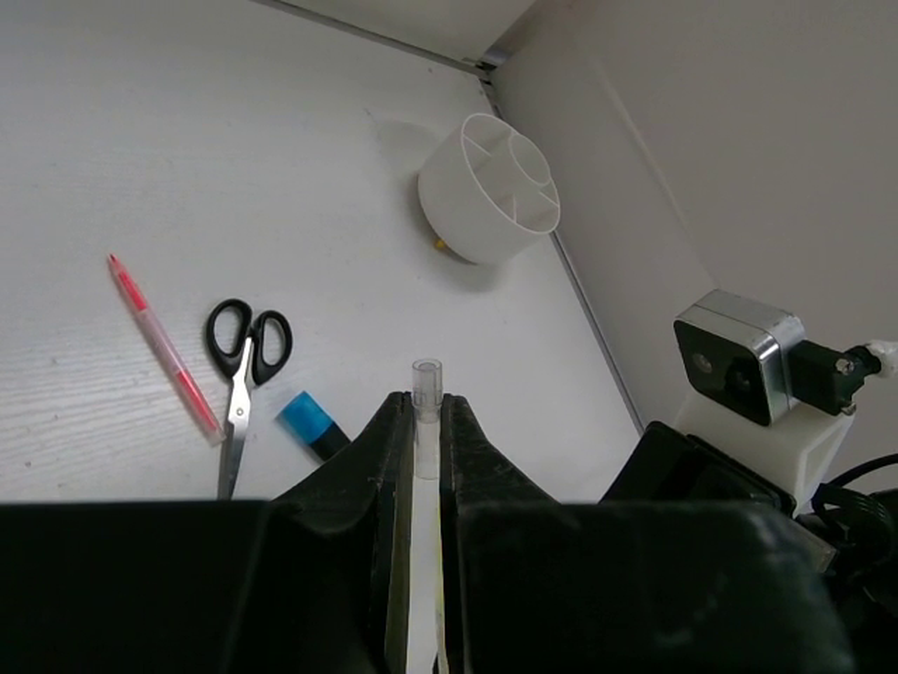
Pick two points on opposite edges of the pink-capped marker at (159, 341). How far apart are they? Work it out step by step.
Actual size ≈ 14.7 cm
Opposite edges: (108, 255), (219, 442)
Size in pixels = √((219 - 108)² + (442 - 255)²) = 217 px
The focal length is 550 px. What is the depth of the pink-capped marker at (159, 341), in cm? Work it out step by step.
Distance = focal length · actual size / size in pixels = 550 · 14.7 / 217 = 37.3 cm
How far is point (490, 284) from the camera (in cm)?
64.0
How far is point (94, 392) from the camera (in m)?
0.331
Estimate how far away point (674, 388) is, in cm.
76.7
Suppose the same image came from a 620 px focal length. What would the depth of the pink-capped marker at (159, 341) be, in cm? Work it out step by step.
Distance = focal length · actual size / size in pixels = 620 · 14.7 / 217 = 42.0 cm
